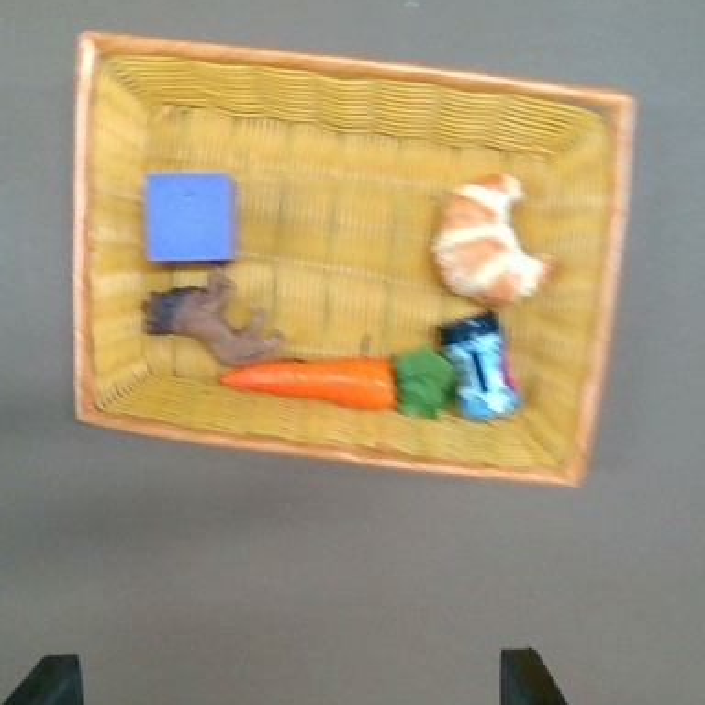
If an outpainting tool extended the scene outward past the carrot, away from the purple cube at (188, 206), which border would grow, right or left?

Right.

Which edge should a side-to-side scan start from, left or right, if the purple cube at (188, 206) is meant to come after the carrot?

Right.

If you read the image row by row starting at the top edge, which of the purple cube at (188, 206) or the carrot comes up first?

The purple cube.

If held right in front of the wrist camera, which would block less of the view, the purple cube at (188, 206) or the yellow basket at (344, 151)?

The purple cube.

